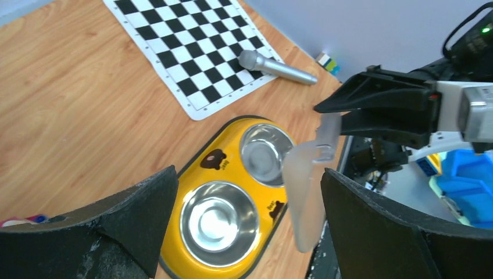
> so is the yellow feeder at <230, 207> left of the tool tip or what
yes
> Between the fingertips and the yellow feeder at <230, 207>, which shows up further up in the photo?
the fingertips
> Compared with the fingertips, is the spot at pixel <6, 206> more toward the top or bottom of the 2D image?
bottom
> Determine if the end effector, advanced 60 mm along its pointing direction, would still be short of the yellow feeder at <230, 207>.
yes
